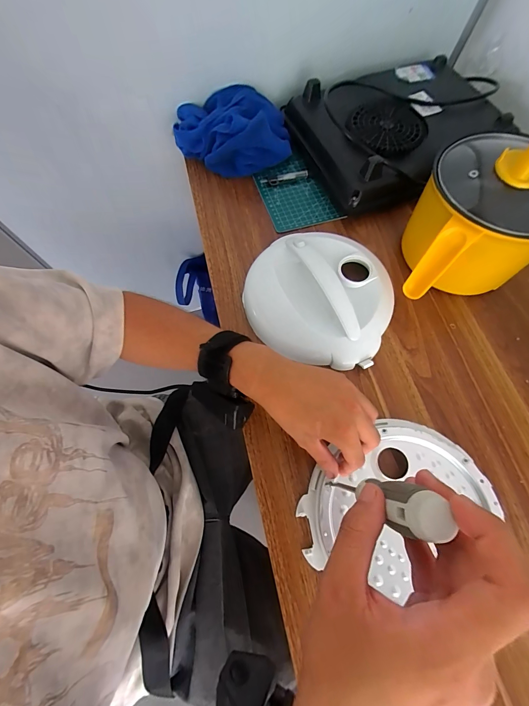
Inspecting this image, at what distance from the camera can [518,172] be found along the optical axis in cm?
34.0

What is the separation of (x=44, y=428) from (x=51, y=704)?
0.186 meters

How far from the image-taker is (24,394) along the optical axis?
0.256m

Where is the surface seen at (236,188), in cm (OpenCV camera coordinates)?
(-4.9, -28.7, 53.8)

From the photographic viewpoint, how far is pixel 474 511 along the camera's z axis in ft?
0.448

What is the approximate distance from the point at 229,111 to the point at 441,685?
673mm

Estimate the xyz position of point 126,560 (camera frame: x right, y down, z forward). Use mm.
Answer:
(-133, 201, 291)

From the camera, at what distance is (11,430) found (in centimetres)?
21.4

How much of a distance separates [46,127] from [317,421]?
108.1cm

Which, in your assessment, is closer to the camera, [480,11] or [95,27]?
[95,27]

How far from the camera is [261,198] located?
533mm

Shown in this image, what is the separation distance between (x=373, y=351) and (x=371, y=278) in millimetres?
103

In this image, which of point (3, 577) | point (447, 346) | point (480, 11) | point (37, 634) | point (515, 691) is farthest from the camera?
point (480, 11)

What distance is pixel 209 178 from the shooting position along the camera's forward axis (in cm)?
54.6

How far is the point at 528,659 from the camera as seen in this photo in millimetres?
285

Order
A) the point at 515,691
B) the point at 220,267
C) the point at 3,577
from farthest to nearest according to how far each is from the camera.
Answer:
the point at 220,267
the point at 515,691
the point at 3,577

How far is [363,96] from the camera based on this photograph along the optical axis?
1.695 ft

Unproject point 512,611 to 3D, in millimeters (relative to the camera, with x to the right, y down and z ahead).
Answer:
(90, 94, 111)

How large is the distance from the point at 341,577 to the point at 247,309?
0.330 m

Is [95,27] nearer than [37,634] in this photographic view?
No

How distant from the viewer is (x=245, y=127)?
49.6 centimetres

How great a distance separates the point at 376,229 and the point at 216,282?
272 millimetres
